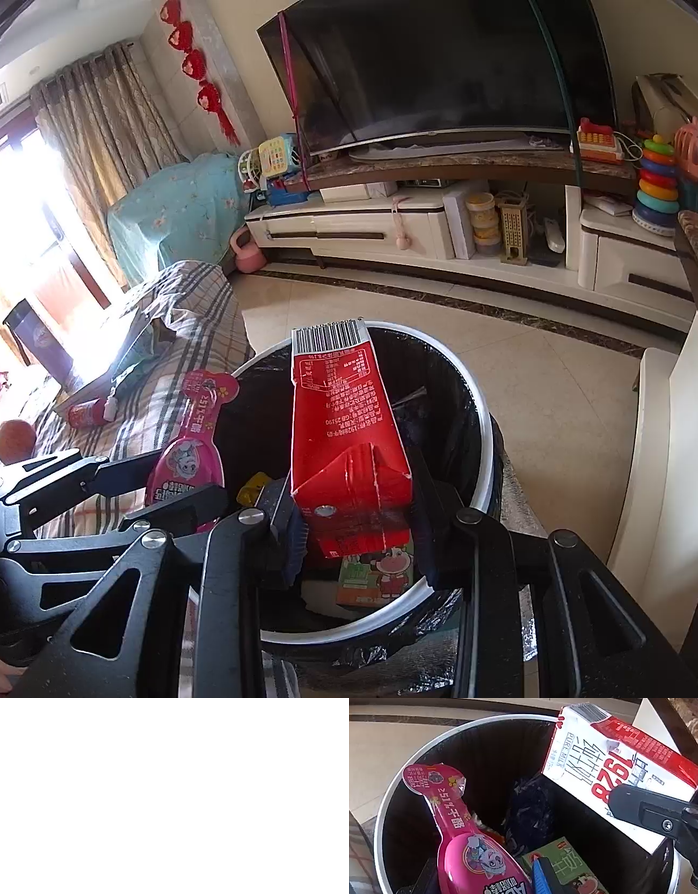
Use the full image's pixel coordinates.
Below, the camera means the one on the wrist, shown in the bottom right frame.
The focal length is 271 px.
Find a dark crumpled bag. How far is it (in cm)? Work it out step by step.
Position in the image: (529, 802)
Edges: (505, 815), (554, 814)
Apparent span = √((554 − 505)² + (815 − 814)²) = 49 px
Actual span ≈ 4.8 cm
Distance from the camera = focal length × actual span / apparent span = 271 × 4.8 / 49 = 26.5 cm
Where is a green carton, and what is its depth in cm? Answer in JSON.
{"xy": [568, 871], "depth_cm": 21.8}
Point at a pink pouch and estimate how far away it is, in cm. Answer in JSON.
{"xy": [481, 871], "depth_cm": 10.8}
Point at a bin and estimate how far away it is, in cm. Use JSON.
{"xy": [394, 789], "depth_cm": 17.6}
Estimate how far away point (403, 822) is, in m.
0.182
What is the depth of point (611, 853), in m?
0.220
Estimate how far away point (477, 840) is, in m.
0.118
